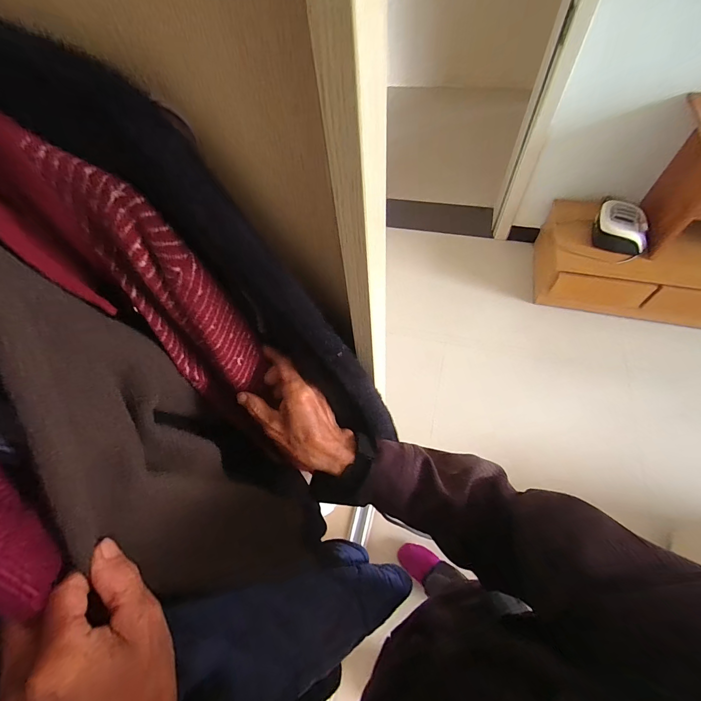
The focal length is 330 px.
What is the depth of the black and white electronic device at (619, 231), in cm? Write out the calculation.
Edges: (620, 199), (620, 254)
True size ≈ 21.8 cm
Size in pixels = 254 - 199 = 55 px
Depth = focal length × true size / size in pixels = 330 × 21.8 / 55 = 130.8 cm
